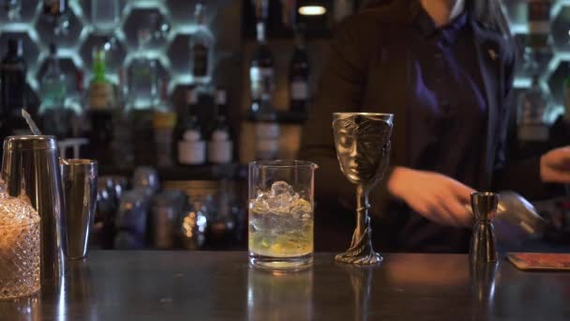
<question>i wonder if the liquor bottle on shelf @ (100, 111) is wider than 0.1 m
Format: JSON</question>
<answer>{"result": false}</answer>
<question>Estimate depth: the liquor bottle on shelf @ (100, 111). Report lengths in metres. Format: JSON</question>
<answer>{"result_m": 3.09}</answer>
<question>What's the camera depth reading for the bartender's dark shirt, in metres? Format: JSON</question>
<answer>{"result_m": 2.18}</answer>
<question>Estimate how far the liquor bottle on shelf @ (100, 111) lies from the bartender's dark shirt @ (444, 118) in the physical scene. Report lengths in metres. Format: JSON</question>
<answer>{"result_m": 1.19}</answer>
